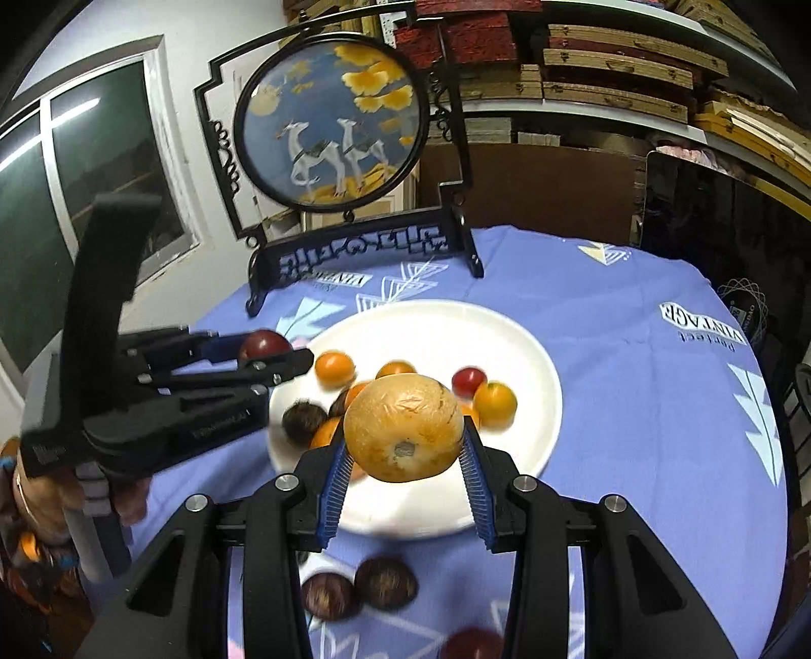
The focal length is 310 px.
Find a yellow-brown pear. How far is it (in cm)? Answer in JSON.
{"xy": [404, 426], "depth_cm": 9.5}
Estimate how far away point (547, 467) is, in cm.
21.2
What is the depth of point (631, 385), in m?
0.247
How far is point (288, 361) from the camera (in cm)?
17.3
